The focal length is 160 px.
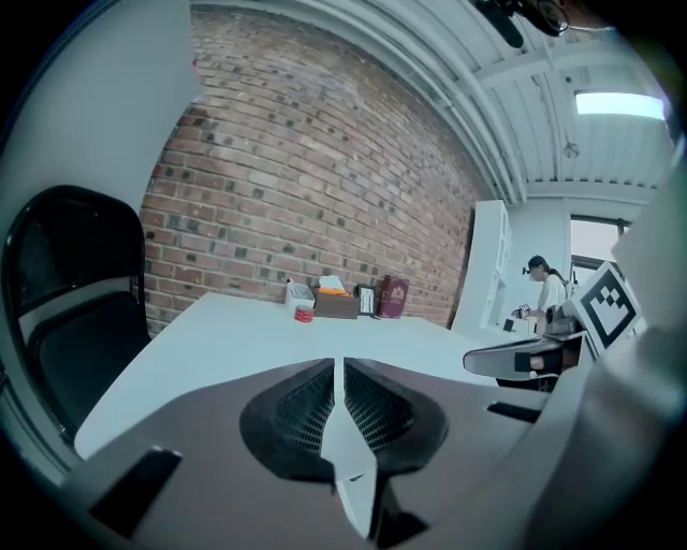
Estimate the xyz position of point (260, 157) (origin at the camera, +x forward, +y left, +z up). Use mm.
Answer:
(516, 327, 459)

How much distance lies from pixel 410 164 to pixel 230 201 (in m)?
1.021

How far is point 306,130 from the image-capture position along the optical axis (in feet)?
1.878

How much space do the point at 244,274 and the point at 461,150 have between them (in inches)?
82.49

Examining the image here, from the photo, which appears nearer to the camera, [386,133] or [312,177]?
[312,177]

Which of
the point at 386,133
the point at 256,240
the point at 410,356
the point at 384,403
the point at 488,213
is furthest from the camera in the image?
the point at 488,213

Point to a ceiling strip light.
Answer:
(620, 104)

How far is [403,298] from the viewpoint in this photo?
0.864m

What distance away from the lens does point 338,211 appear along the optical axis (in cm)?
70.5

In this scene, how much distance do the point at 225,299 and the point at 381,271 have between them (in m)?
0.737

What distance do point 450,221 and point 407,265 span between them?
63.6 cm

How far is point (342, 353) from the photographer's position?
38.1 cm

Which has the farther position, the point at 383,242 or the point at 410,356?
the point at 383,242

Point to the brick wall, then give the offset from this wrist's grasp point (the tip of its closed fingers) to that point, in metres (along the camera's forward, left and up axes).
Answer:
[301, 183], offset (0.499, 0.183, 0.429)

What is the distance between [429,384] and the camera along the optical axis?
6.3 centimetres

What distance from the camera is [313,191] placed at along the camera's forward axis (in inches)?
25.21

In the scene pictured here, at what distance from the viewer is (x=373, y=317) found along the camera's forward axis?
790 mm

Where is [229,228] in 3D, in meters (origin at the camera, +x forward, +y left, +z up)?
(0.513, 0.420, 0.167)

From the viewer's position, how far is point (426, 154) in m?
0.938
